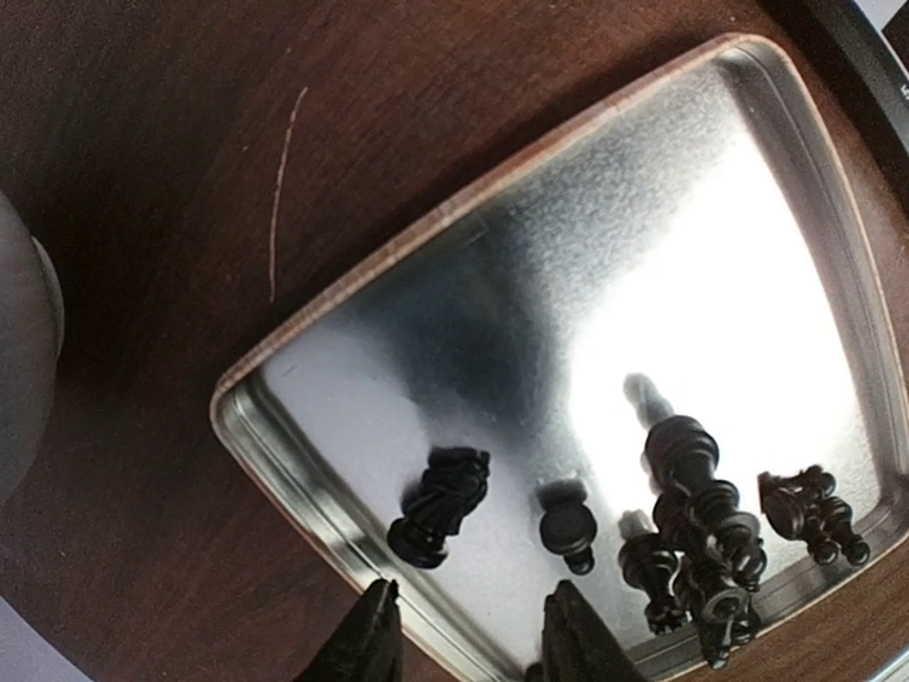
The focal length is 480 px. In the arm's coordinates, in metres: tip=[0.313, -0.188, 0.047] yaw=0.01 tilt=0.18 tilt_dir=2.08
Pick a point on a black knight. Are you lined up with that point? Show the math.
Black knight: pixel (445, 505)
Going straight down, the gripper lands at: (484, 507)
Error right in the image ≈ -0.010 m
Error up in the image ≈ 0.006 m
Image right, in the arm's axes = (cos(yaw), sin(yaw)) = (cos(0.01), sin(0.01)) = (1.000, 0.010)
Image up, in the arm's axes = (-sin(yaw), cos(yaw)) = (-0.010, 1.000)
Move = error right * image right + error up * image up = -0.010 * (1.000, 0.010) + 0.006 * (-0.010, 1.000) = (-0.010, 0.006) m
New position = tip + move = (0.313, -0.188) + (-0.010, 0.006) = (0.303, -0.182) m
Distance to move = sqrt((-0.010)^2 + 0.006^2) = 0.012 m
Lined up (within 0.02 m)? 0.012 < 0.02, so yes
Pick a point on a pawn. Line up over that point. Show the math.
Pawn: pixel (567, 529)
Going straight down, the gripper lands at: (484, 507)
Error right in the image ≈ 0.023 m
Error up in the image ≈ 0.001 m
Image right, in the arm's axes = (cos(yaw), sin(yaw)) = (cos(0.01), sin(0.01)) = (1.000, 0.010)
Image up, in the arm's axes = (-sin(yaw), cos(yaw)) = (-0.010, 1.000)
Move = error right * image right + error up * image up = 0.023 * (1.000, 0.010) + 0.001 * (-0.010, 1.000) = (0.023, 0.001) m
New position = tip + move = (0.313, -0.188) + (0.023, 0.001) = (0.336, -0.187) m
Distance to move = sqrt(0.023^2 + 0.001^2) = 0.023 m
Lined up before moving (within 0.02 m)? 0.023 >= 0.02, so no
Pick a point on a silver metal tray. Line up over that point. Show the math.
Silver metal tray: pixel (426, 326)
Going straight down, the gripper lands at: (484, 507)
Error right in the image ≈ -0.014 m
Error up in the image ≈ 0.052 m
Image right, in the arm's axes = (cos(yaw), sin(yaw)) = (cos(0.01), sin(0.01)) = (1.000, 0.010)
Image up, in the arm's axes = (-sin(yaw), cos(yaw)) = (-0.010, 1.000)
Move = error right * image right + error up * image up = -0.014 * (1.000, 0.010) + 0.052 * (-0.010, 1.000) = (-0.015, 0.052) m
New position = tip + move = (0.313, -0.188) + (-0.015, 0.052) = (0.298, -0.136) m
Distance to move = sqrt((-0.015)^2 + 0.052^2) = 0.054 m
Lined up before moving (within 0.02 m)? 0.054 >= 0.02, so no
